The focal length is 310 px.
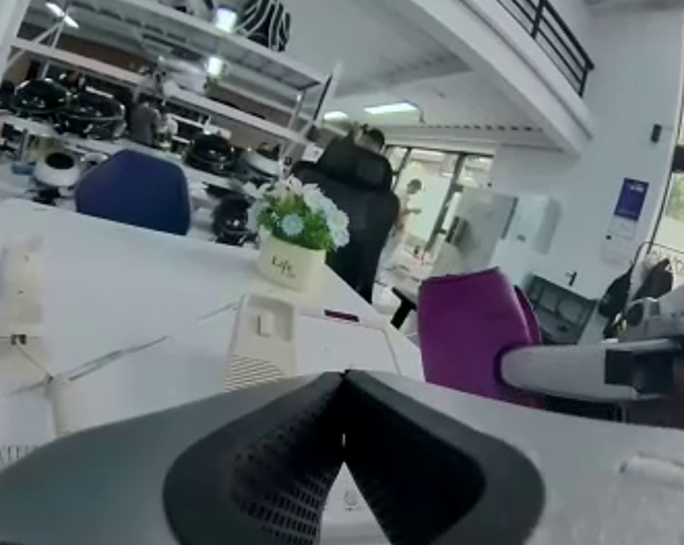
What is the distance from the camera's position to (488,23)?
1.85 metres

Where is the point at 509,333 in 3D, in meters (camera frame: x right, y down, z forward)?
(0.102, 0.040, 0.180)

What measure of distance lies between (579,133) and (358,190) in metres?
3.35

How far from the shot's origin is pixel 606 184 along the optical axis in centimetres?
282.8

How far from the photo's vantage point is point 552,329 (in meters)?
3.23

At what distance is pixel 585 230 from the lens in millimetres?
3025

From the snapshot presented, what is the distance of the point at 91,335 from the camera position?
259 mm

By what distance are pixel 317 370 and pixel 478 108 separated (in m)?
4.36

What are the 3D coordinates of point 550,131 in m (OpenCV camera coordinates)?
(2.299, -1.462, 2.787)

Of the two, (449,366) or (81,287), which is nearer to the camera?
(449,366)

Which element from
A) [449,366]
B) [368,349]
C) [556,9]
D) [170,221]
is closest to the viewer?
[449,366]

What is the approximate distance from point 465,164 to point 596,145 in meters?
2.04

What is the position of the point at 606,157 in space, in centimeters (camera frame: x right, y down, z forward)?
(310.4, -120.8, 282.1)

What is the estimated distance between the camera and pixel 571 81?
2.82 meters

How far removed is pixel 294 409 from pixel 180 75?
6.375 feet

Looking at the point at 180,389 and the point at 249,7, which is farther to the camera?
the point at 249,7

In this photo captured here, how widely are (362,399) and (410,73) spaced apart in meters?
3.91

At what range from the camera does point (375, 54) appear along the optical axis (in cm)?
307.5

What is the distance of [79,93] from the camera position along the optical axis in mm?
1260

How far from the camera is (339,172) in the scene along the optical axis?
1.25 meters

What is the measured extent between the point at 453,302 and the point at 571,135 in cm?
392.0

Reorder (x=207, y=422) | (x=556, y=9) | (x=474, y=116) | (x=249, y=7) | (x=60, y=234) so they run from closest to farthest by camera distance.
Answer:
(x=207, y=422) → (x=60, y=234) → (x=249, y=7) → (x=556, y=9) → (x=474, y=116)

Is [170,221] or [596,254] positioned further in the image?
[596,254]
